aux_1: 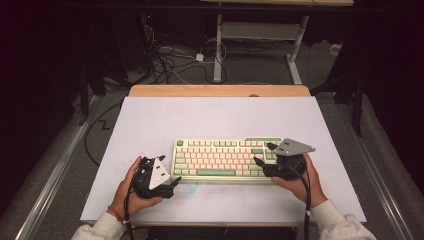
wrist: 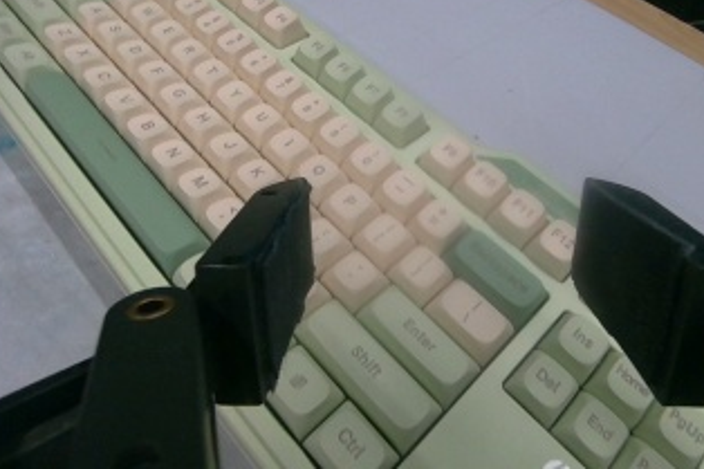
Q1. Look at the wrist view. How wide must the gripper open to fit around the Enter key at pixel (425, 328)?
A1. Approx. 1.7 cm

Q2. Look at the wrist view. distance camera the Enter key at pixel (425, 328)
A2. Approx. 16.0 cm

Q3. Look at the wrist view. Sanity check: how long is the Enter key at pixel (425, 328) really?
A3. Approx. 3.9 cm

